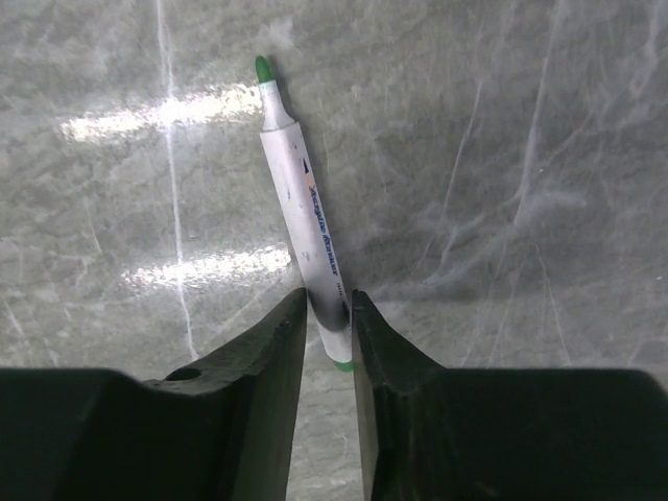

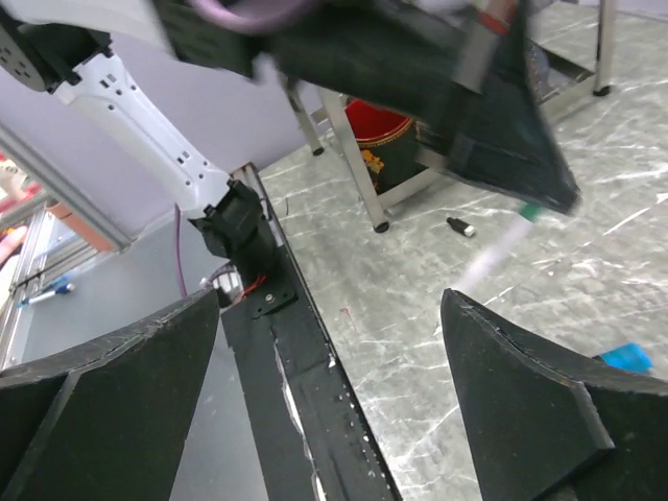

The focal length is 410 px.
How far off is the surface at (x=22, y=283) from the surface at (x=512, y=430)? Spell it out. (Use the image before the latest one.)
seven inches
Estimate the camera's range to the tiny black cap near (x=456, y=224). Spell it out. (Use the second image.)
twenty-one inches
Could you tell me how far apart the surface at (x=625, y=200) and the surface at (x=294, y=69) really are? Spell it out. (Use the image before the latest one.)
five inches
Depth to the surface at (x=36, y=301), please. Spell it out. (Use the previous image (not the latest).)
six inches
